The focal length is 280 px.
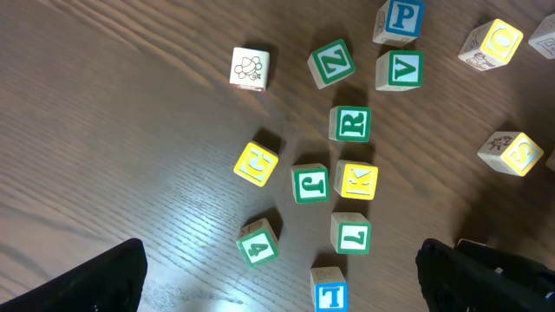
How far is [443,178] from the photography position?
28.2 centimetres

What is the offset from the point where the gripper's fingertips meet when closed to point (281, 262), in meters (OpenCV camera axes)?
(0.003, 0.074, 0.191)

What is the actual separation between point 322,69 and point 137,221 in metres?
0.228

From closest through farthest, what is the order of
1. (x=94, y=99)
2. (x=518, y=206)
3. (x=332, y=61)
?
1. (x=332, y=61)
2. (x=94, y=99)
3. (x=518, y=206)

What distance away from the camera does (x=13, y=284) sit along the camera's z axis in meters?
0.279

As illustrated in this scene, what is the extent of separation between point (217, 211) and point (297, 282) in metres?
0.111

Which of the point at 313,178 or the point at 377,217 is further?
the point at 377,217

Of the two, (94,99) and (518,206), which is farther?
(518,206)

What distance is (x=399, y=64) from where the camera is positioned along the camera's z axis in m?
0.240

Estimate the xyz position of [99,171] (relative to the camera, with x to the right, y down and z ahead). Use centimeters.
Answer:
(-17.5, 1.4, 27.2)

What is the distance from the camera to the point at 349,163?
0.249 meters

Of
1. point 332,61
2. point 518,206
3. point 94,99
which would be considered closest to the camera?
point 332,61

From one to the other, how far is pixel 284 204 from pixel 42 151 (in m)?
0.239

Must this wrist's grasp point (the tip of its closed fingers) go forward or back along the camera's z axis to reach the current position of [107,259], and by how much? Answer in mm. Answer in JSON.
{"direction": "back", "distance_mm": 19}

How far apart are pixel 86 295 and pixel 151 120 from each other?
225 mm

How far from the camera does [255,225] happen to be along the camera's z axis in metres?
0.269

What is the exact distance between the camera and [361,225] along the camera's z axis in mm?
253

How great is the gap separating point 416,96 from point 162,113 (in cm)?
24.6

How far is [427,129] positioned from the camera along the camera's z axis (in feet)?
0.908

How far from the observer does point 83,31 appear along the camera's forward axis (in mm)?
259

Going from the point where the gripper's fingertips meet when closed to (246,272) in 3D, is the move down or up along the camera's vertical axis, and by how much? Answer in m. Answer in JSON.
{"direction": "down", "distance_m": 0.084}

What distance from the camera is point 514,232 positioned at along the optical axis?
29.1 centimetres

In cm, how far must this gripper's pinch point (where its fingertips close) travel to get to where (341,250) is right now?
17.8

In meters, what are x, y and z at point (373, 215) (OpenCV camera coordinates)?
(0.095, 0.060, 0.284)

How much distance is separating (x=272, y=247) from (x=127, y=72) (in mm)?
212

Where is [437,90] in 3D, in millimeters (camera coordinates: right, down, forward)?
(154, -64, 273)
